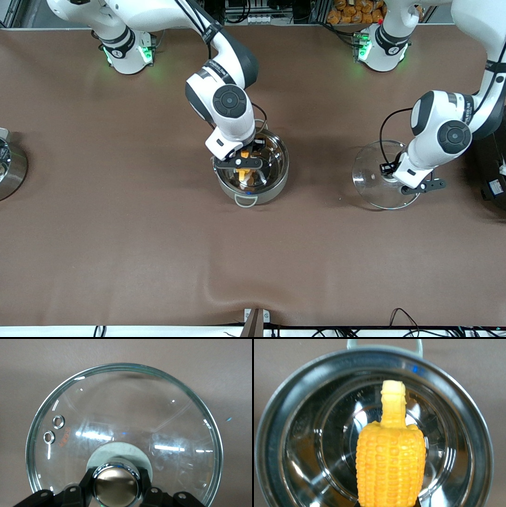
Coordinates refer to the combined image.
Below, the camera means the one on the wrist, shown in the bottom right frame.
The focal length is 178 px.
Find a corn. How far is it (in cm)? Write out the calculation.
Position in the image: (390, 474)
Edges: (355, 461), (425, 461)
Size in the image = 425 - 355 = 70 px
Physical size ~ 4.6 cm
Distance from the camera = focal length * physical size / size in the image = 178 * 4.6 / 70 = 11.7 cm
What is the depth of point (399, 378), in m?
0.173
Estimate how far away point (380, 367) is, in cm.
16.8
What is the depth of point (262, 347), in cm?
28.5
